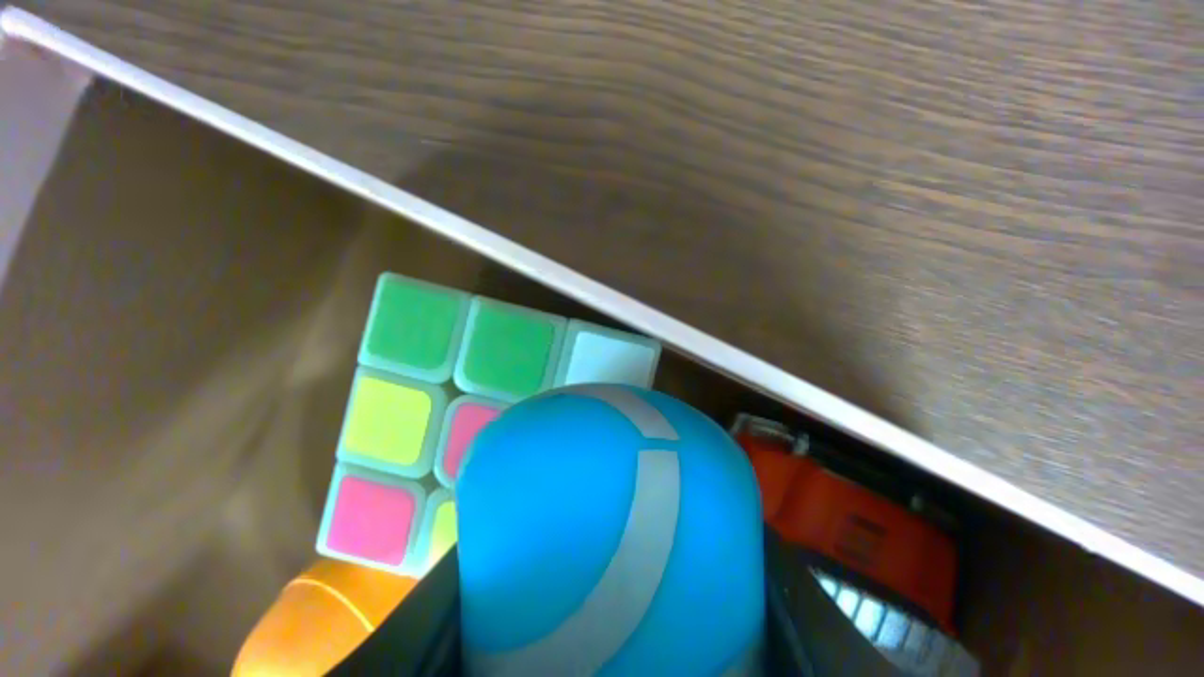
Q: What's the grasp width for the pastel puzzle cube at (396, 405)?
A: 19 millimetres wide.
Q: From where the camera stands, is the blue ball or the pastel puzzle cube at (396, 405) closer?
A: The nearer one is the blue ball.
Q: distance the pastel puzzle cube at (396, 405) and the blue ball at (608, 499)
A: About 64 millimetres, straight-line.
